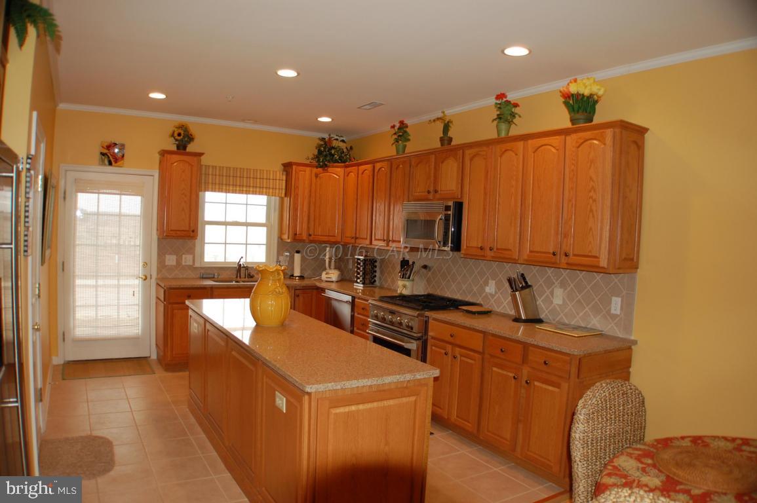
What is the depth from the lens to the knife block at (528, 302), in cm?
458.0
